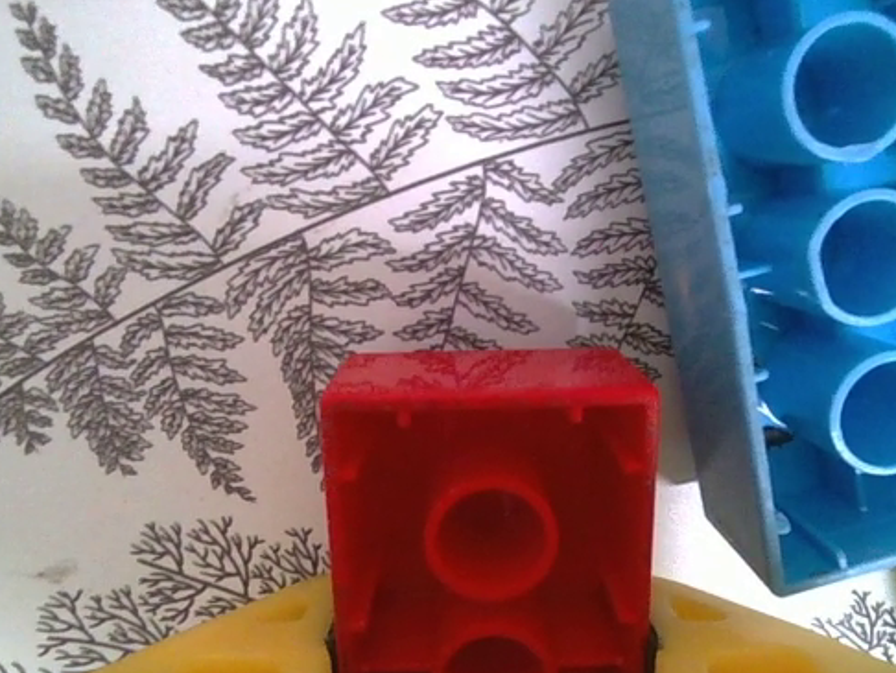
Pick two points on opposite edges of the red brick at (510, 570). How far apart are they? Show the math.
Real span ≈ 3.2 cm
Endpoints: (332, 570), (649, 570)
Span in the image = 649 - 332 = 317 px
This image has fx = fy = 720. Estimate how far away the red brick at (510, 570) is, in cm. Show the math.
Distance = focal length × real span / span in the image = 720 × 3.2 / 317 = 7.3 cm
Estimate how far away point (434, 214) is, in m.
0.086
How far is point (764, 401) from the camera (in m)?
0.085
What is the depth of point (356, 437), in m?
0.070
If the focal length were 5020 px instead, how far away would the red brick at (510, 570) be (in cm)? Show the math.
Distance = focal length × real span / span in the image = 5020 × 3.2 / 317 = 50.7 cm
